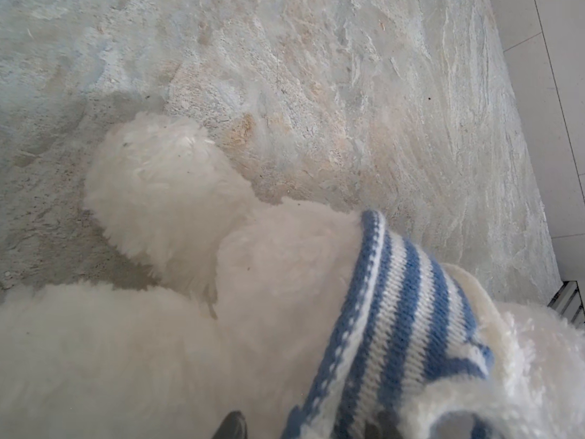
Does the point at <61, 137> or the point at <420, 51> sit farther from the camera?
The point at <420, 51>
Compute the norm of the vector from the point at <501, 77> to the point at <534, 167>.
0.19m
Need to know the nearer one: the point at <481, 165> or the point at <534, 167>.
The point at <481, 165>
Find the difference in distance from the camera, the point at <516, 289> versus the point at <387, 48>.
0.11m
